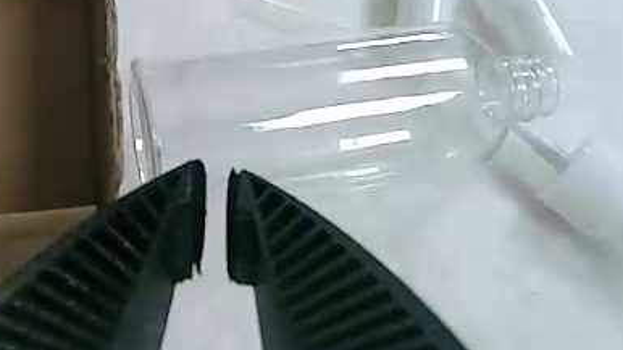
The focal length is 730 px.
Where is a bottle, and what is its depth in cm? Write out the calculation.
Location: (407, 108)
Edges: (135, 140), (558, 92)
Size in pixels = sqrt((558 - 135)^2 + (140 - 92)^2) = 426 px
Real size ≈ 13.2 cm
Distance = focal length * real size / size in pixels = 730 * 13.2 / 426 = 22.6 cm
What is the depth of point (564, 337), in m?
0.191
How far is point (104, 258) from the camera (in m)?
0.105
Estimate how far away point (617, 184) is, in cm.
19.4
